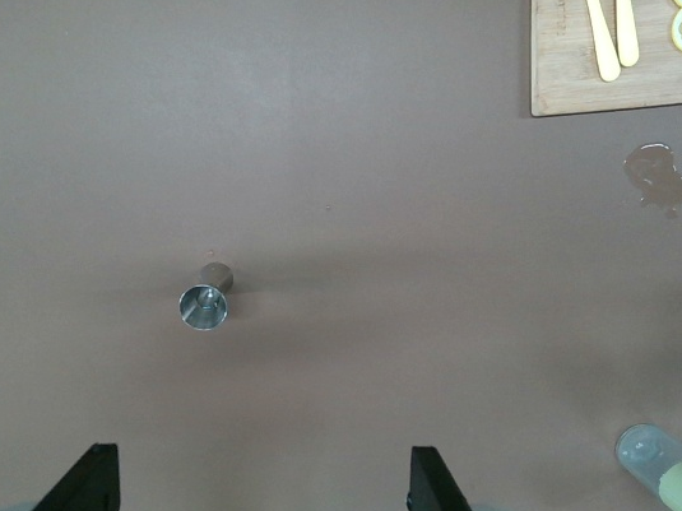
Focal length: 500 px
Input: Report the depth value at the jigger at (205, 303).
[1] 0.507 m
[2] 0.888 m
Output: [1] 0.507 m
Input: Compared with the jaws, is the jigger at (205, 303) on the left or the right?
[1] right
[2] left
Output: [2] left
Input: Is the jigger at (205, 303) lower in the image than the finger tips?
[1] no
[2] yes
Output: [1] no
